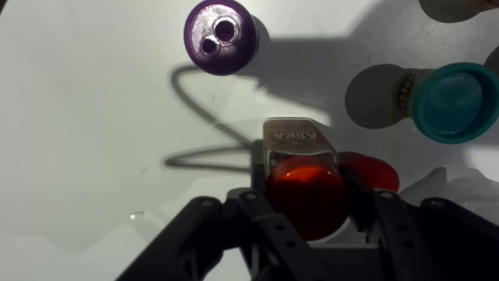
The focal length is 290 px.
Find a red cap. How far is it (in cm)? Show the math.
Location: (307, 191)
Edge pixels: (280, 163), (341, 224)
Span in the image = √((341 − 280)² + (224 − 163)²) = 86 px
True span ≈ 4.4 cm
Distance = focal length × true span ÷ span in the image = 290 × 4.4 ÷ 86 = 14.8 cm
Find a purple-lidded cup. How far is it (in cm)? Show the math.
Location: (220, 32)
Edge pixels: (184, 37), (258, 37)
Span in the image = 258 − 184 = 74 px
True span ≈ 4.4 cm
Distance = focal length × true span ÷ span in the image = 290 × 4.4 ÷ 74 = 17.2 cm
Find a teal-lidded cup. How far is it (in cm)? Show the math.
Location: (446, 96)
Edge pixels: (443, 66), (454, 143)
Span in the image = √((454 − 443)² + (143 − 66)²) = 78 px
True span ≈ 5.0 cm
Distance = focal length × true span ÷ span in the image = 290 × 5.0 ÷ 78 = 18.6 cm
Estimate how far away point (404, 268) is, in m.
0.076
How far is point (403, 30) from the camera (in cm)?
21.4
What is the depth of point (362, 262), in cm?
8.9
